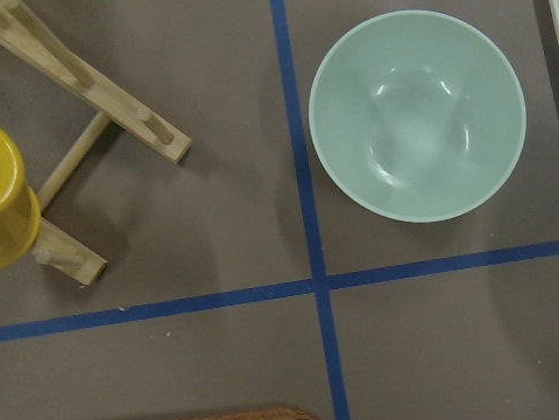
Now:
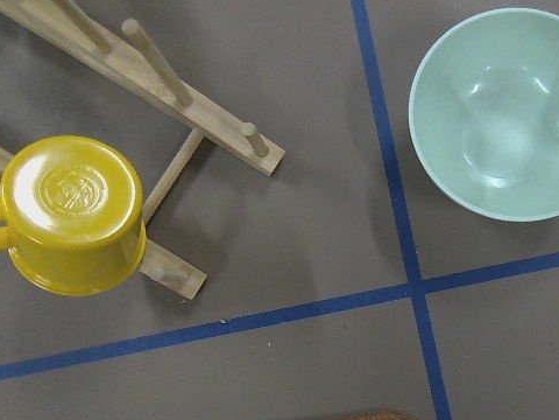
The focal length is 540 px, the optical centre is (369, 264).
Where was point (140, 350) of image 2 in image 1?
[34, 335]
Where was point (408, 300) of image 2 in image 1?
[311, 295]
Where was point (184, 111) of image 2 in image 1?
[85, 92]
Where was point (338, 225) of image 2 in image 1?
[245, 217]
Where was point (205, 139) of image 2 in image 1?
[112, 122]
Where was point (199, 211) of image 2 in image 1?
[103, 196]
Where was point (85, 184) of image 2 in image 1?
out of view
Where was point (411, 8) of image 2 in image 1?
[330, 4]
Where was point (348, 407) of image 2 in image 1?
[246, 400]
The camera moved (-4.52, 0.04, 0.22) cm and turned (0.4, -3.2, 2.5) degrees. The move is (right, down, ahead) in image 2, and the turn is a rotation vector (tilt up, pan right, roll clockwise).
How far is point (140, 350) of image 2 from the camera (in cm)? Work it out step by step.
In image 1: (34, 335)
Lens distortion: small
Without the rotation = (34, 335) rotated by (-0.4, 3.2, -2.5) degrees = (77, 350)
Disparity in x = 77 - 140 = -63 px
Pixels from centre = 77 - 369 = -292 px
Depth = (focal length * move right - pixels from centre * move ahead) / disparity = (540 * (-4.52) - (-292) * 0.22) / (-63) = (-2440.8 - (-64.24)) / (-63) = -2376.56 / (-63) = 37.7 cm
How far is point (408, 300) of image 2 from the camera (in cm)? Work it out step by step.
In image 1: (311, 295)
Lens distortion: small
Without the rotation = (311, 295) rotated by (-0.4, 3.2, -2.5) degrees = (343, 300)
Disparity in x = 343 - 408 = -65 px
Pixels from centre = 343 - 369 = -26 px
Depth = (focal length * move right - pixels from centre * move ahead) / disparity = (540 * (-4.52) - (-26) * 0.22) / (-65) = (-2440.8 - (-5.72)) / (-65) = -2435.08 / (-65) = 37.5 cm
